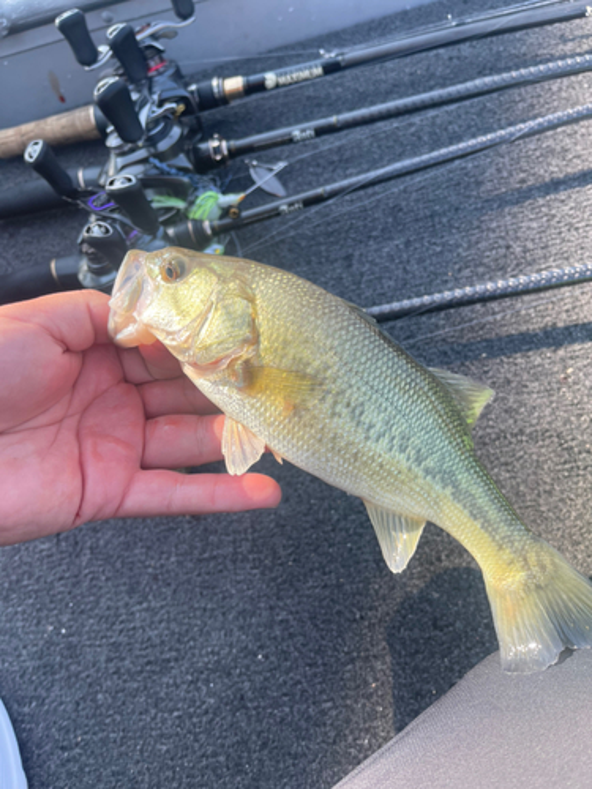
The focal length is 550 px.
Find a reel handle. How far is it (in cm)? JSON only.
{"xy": [119, 108], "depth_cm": 32.9}
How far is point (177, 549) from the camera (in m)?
0.371
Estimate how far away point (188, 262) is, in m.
0.266
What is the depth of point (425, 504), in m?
0.254
